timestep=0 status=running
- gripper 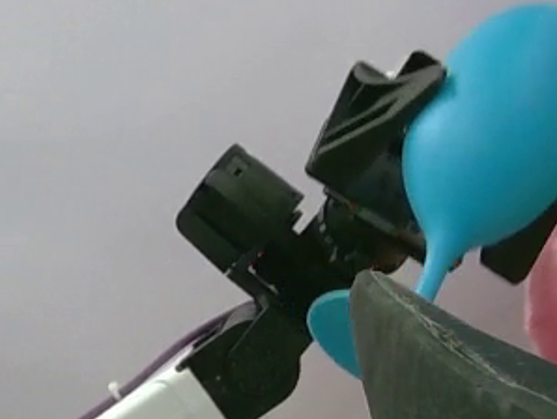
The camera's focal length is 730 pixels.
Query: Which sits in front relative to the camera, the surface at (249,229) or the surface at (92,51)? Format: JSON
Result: {"estimate": "surface at (249,229)"}
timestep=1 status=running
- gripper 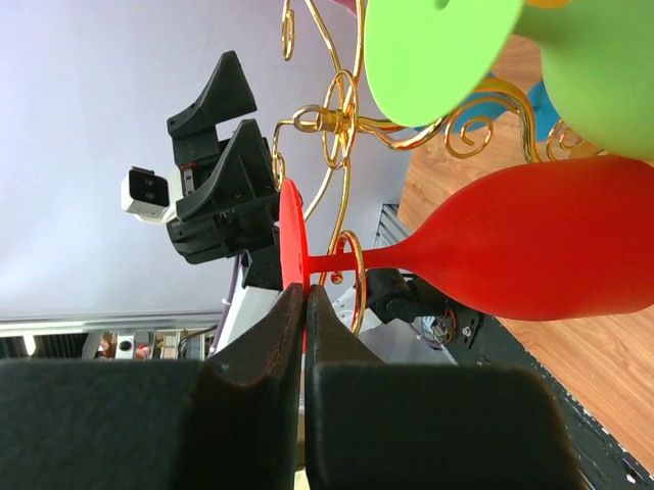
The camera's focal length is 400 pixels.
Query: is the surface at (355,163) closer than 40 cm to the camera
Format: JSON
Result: {"estimate": false}
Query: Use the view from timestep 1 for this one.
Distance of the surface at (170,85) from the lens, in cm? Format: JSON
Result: {"estimate_cm": 70.8}
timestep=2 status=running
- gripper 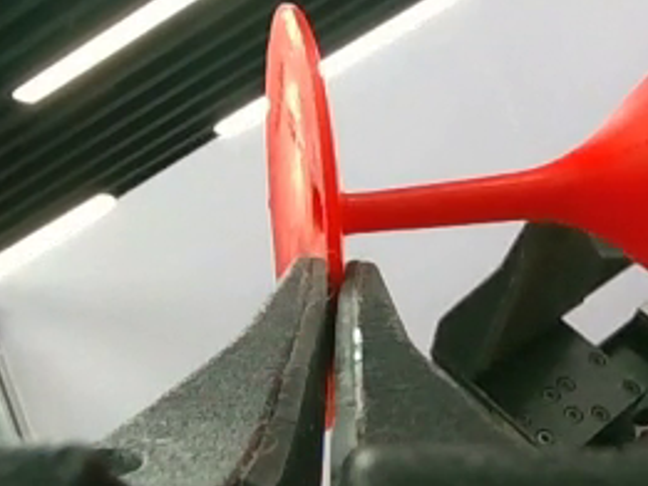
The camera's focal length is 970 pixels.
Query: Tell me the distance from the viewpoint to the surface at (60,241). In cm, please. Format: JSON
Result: {"estimate_cm": 100.9}
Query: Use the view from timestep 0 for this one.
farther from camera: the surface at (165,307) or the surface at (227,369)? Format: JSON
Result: {"estimate": "surface at (165,307)"}
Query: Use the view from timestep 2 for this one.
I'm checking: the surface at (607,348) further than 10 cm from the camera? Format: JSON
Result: {"estimate": true}
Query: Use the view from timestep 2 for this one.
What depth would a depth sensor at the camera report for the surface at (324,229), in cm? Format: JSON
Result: {"estimate_cm": 14.6}
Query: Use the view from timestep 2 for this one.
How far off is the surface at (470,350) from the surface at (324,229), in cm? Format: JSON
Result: {"estimate_cm": 18.2}
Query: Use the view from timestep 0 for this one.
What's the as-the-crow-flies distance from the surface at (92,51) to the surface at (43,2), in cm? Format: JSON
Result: {"estimate_cm": 8.1}
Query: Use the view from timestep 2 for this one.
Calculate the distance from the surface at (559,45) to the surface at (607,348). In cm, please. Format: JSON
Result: {"estimate_cm": 53.2}
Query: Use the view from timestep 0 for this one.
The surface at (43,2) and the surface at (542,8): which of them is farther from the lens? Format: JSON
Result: {"estimate": "surface at (43,2)"}
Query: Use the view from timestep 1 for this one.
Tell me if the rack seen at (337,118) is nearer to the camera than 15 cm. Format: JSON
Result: {"estimate": false}
